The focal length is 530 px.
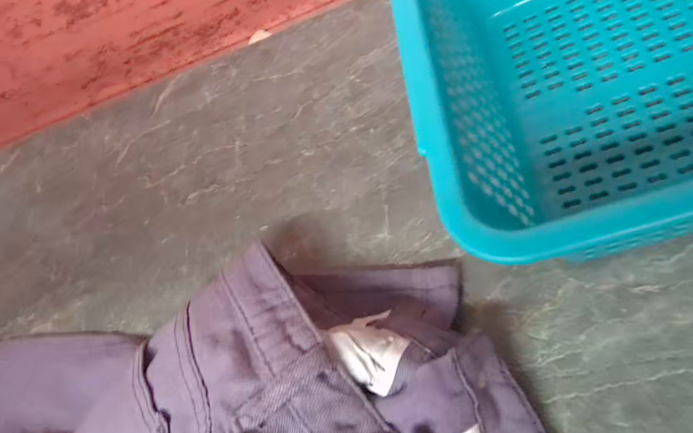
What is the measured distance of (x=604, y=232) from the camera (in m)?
0.202

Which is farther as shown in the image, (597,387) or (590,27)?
(590,27)

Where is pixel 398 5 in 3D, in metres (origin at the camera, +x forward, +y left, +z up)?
(0.307, -0.031, 0.119)

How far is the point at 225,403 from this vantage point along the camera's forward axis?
0.289m

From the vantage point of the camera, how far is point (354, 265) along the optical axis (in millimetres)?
378

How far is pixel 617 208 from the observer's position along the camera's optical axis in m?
0.202

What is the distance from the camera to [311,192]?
16.67 inches

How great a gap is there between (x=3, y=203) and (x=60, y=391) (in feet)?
1.025

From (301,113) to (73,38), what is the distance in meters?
0.317

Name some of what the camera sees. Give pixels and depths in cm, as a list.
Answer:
- white label [369, 355]: 28.1 cm

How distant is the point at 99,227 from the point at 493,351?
0.415m

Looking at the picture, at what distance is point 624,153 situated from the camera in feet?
1.043

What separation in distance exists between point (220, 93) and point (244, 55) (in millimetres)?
48

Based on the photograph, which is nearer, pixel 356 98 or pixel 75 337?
pixel 356 98

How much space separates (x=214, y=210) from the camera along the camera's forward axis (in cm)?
46.8

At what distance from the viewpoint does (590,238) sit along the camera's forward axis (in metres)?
0.203

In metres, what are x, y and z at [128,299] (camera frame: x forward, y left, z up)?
(0.472, 0.196, -0.067)

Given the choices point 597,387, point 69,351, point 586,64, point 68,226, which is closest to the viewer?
point 597,387
